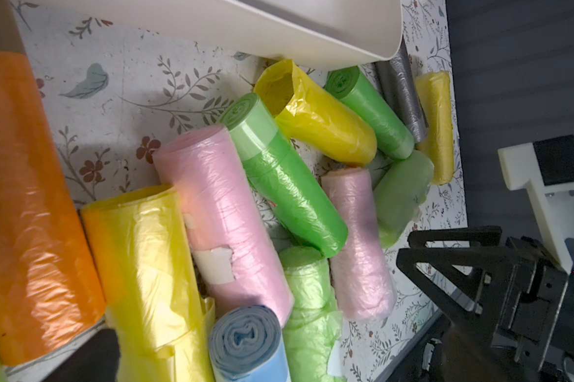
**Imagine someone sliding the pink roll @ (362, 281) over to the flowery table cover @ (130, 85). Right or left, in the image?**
left

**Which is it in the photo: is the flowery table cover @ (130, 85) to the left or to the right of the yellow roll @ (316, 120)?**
left

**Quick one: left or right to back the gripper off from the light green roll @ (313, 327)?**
left

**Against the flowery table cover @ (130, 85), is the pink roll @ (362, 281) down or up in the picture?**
down

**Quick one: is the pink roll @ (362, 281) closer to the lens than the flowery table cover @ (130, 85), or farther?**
farther

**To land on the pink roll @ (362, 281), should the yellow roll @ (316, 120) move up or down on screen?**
down

